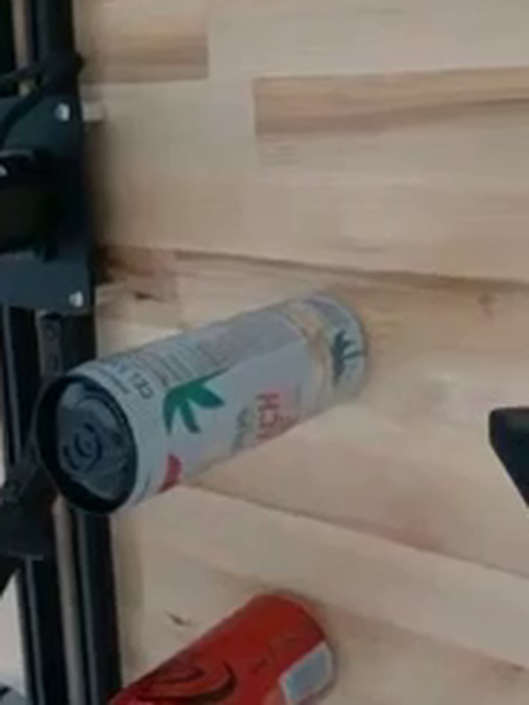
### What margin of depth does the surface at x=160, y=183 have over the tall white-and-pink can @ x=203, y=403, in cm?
15.2

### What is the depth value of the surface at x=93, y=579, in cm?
63.3

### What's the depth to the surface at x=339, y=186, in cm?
45.1

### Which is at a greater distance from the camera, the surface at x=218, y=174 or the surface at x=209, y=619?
surface at x=209, y=619

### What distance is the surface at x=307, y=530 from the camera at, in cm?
51.9

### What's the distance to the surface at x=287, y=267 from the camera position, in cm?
48.4

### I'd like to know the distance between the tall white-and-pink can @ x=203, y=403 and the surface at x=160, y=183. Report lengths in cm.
19.4

